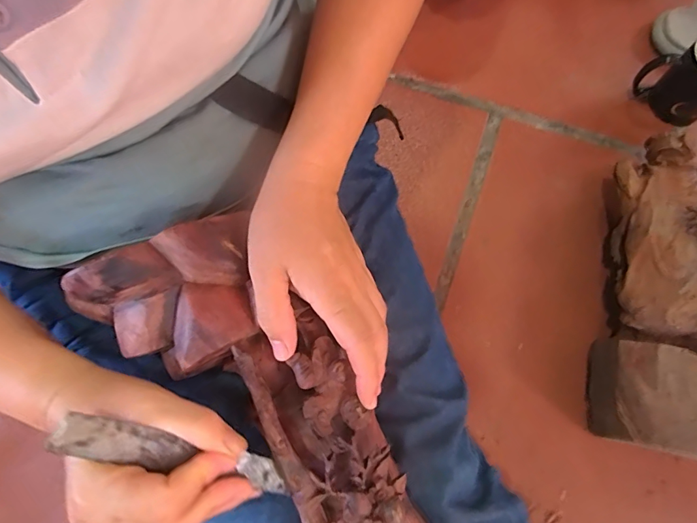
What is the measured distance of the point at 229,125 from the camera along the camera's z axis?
0.965 ft

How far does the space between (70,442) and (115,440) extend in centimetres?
2.0

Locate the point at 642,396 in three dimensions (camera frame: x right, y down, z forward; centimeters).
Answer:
(29.1, 13.3, 40.7)

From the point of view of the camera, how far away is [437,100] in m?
0.629

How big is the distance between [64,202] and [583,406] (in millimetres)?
541

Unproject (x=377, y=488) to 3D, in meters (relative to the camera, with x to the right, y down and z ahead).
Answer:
(0.019, 0.142, 0.267)

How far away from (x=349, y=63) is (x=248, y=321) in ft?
0.580

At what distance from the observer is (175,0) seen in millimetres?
184

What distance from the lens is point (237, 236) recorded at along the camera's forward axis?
28.8 cm

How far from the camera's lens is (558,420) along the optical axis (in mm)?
486

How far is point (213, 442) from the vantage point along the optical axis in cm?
25.0

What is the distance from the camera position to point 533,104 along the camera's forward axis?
60.7 cm

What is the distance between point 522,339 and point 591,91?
14.75 inches

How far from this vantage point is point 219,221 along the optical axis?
287 mm

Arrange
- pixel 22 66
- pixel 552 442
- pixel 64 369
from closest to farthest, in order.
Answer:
pixel 22 66, pixel 64 369, pixel 552 442

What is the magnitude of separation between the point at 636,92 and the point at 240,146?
23.49 inches

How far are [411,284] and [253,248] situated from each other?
0.496 feet

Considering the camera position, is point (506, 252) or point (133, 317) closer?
point (133, 317)

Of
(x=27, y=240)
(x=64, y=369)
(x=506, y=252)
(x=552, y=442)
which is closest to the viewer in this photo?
(x=64, y=369)

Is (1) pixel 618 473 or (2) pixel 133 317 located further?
(1) pixel 618 473

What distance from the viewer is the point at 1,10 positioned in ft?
0.549

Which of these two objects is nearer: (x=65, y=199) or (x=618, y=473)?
(x=65, y=199)

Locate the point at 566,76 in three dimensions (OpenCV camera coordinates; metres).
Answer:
(0.314, -0.267, 0.600)
